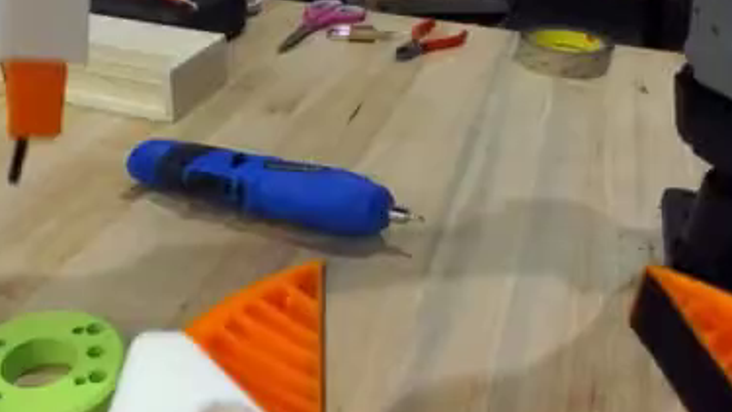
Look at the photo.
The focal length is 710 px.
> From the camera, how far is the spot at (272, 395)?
about 150 millimeters
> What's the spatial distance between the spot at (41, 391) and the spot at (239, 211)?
about 221 millimeters
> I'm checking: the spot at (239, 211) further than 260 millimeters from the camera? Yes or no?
yes
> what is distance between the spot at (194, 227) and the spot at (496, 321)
about 221 millimeters
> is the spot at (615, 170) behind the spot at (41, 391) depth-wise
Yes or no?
yes
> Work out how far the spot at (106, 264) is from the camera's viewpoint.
about 461 millimeters
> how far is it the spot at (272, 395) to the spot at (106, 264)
about 347 millimeters
